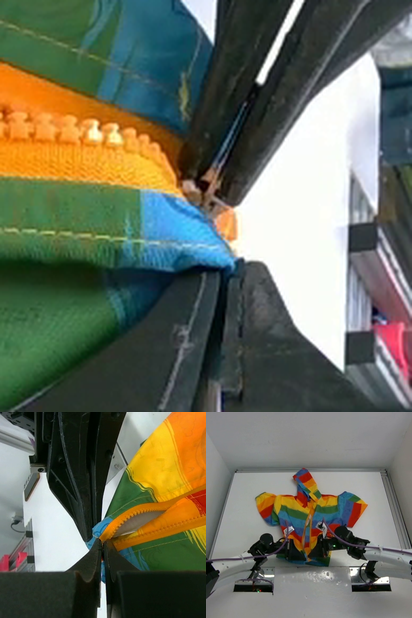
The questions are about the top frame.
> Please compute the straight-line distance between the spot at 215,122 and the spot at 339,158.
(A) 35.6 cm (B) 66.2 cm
B
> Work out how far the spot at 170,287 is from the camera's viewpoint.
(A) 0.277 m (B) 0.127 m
B
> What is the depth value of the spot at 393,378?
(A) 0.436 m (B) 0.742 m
B
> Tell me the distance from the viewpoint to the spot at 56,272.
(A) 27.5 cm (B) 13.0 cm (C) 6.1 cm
B
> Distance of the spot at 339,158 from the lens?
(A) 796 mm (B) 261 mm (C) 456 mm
A
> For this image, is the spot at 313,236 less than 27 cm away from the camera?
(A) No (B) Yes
A
